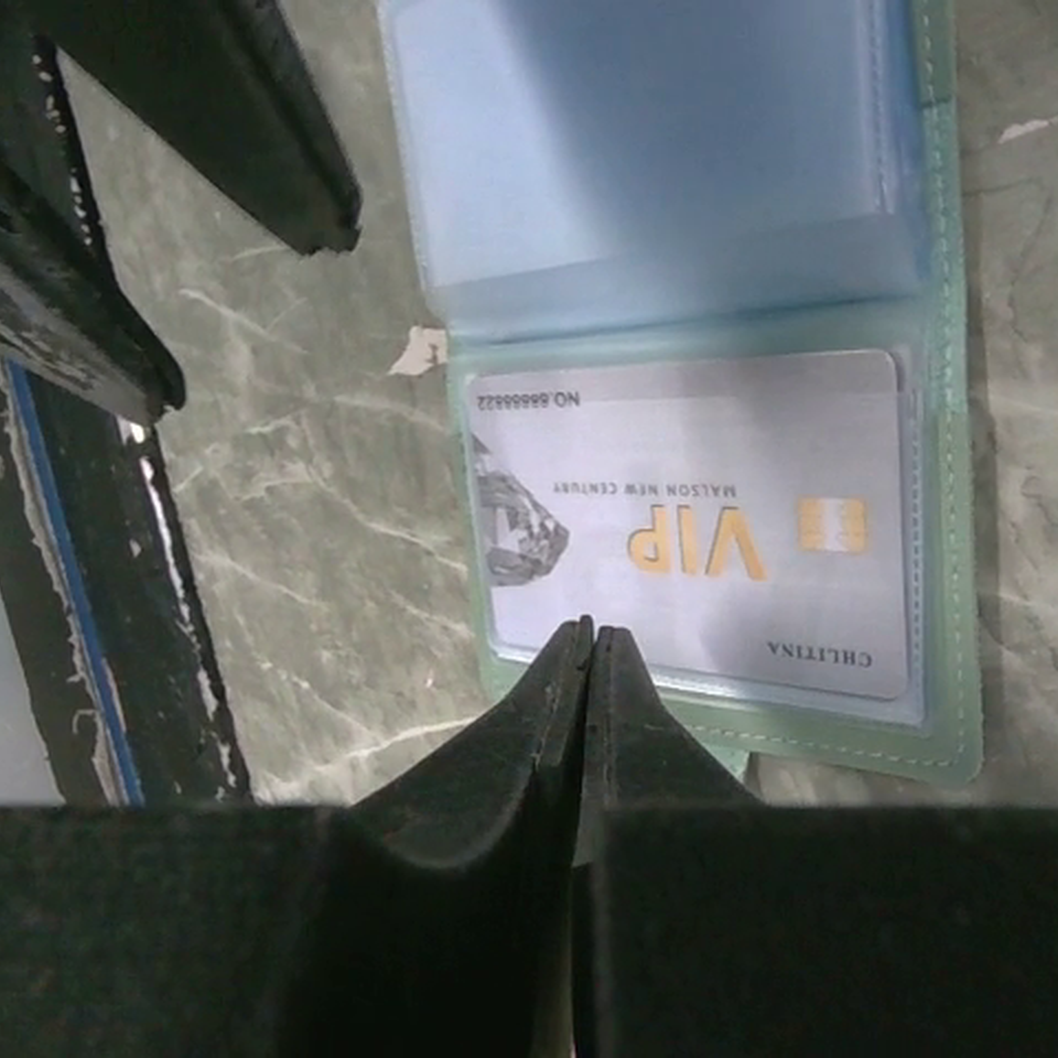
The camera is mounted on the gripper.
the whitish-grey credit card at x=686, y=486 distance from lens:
168 mm
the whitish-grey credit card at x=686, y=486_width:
56 mm
